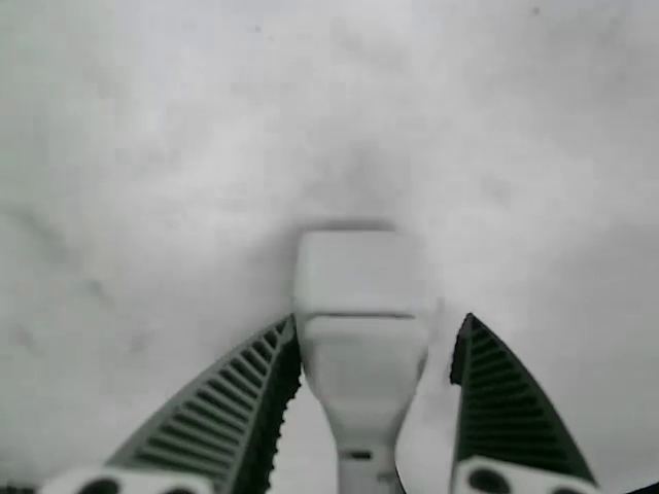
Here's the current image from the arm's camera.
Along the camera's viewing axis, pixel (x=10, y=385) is 14.6 centimetres out.
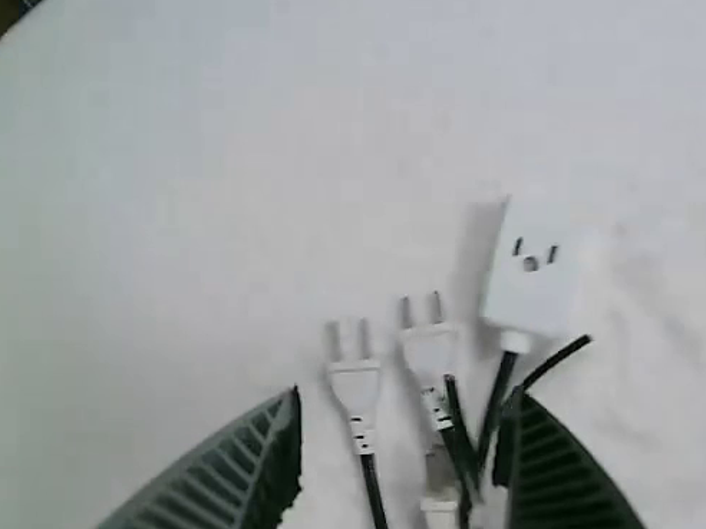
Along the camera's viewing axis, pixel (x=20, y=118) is 32.7 centimetres out.
